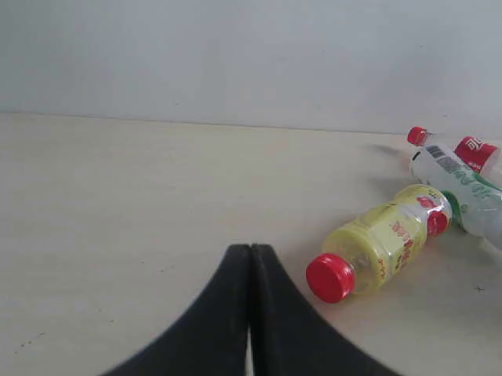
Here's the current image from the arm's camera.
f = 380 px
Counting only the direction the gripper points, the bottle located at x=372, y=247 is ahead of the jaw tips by 8 inches.
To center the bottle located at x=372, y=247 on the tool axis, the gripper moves 4 inches to the right and 4 inches down.
